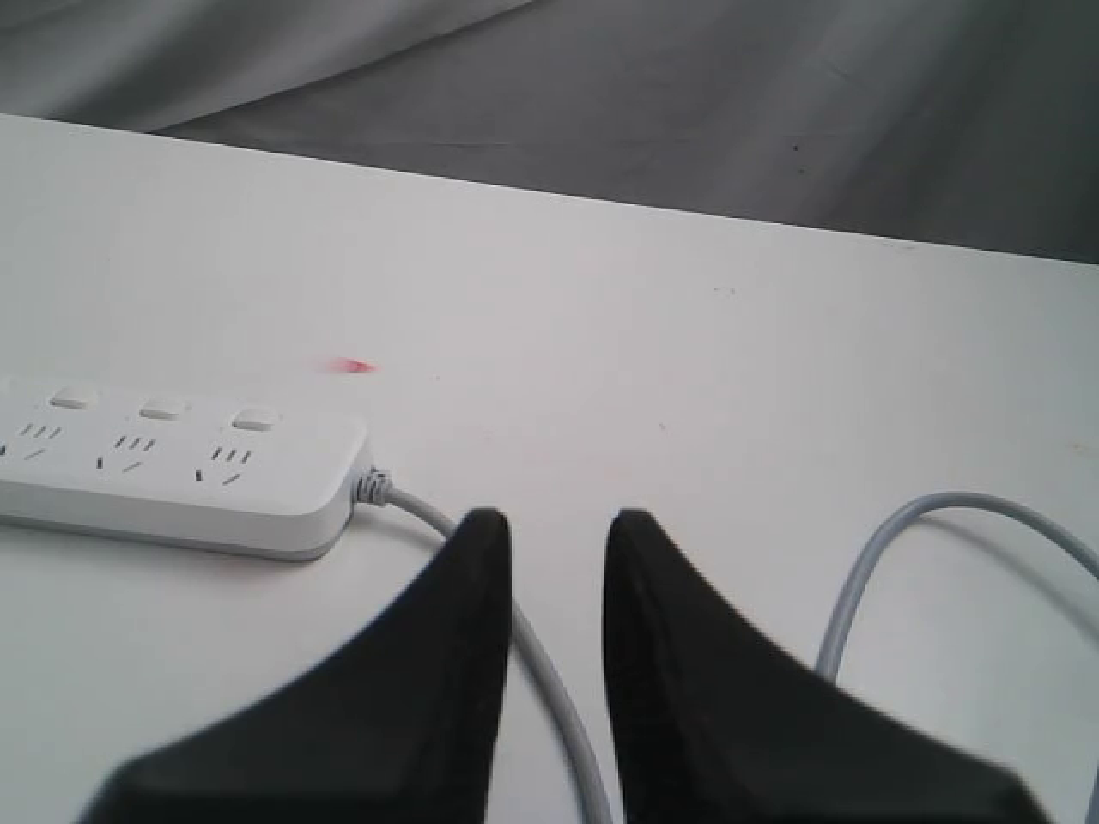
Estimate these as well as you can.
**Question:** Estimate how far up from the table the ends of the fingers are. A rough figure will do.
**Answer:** 17 centimeters.

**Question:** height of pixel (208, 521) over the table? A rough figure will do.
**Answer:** 2 centimeters.

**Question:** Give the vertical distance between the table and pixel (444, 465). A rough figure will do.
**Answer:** 0 centimeters.

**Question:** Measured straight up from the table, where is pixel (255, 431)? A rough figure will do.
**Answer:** 3 centimeters.

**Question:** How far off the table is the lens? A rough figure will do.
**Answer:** 27 centimeters.

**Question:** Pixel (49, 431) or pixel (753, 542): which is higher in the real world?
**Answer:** Pixel (49, 431).

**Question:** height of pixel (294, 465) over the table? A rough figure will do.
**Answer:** 3 centimeters.

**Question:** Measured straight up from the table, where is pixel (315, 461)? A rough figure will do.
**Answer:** 3 centimeters.

